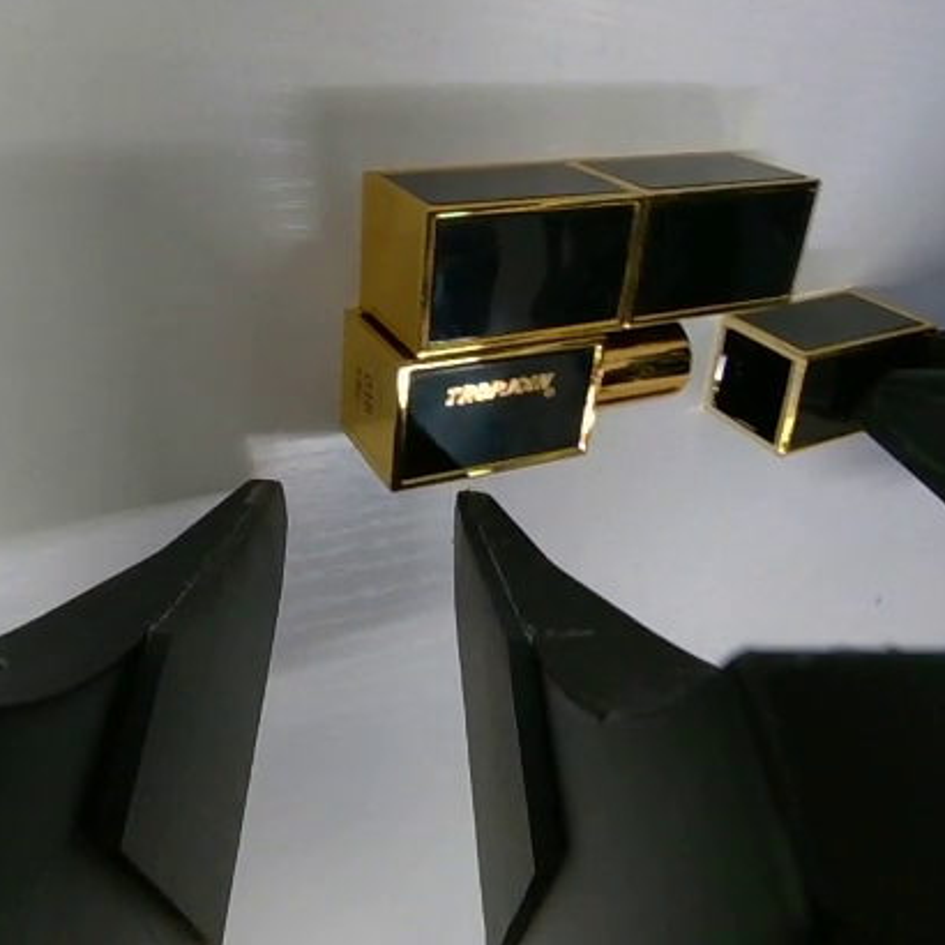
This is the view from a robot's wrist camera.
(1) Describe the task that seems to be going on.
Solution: A gripper seems to be handling black and gold lipsticks and a loose cap on a pale surface.
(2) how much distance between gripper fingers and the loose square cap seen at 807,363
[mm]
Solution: 89 mm
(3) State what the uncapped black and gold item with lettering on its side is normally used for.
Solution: Coloring the lips
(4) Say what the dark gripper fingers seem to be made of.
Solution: Black plastic
